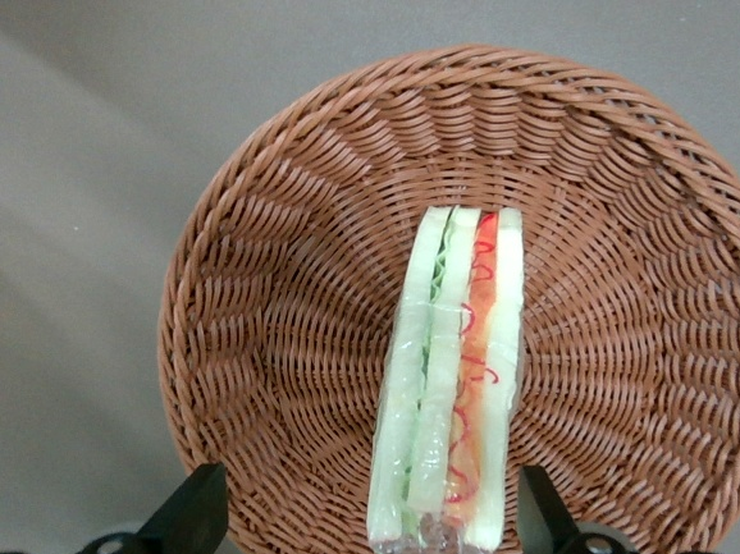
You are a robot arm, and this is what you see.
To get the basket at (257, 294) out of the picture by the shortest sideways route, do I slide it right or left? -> left
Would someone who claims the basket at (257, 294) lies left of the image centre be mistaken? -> no
